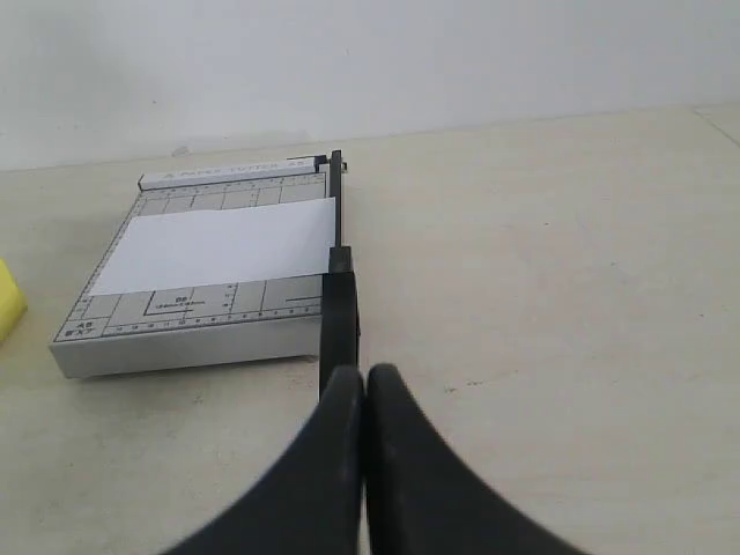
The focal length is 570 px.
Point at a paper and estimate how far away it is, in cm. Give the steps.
Position in the image: (199, 248)
Opposite edges: (110, 257), (333, 235)
Apparent size = √((333 − 110)² + (257 − 235)²) = 224 px
Actual size ≈ 17.2 cm
Distance = focal length × actual size ÷ apparent size = 570 × 17.2 ÷ 224 = 43.8 cm
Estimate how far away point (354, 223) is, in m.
0.521
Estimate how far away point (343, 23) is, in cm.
60.1
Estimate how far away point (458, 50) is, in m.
0.620
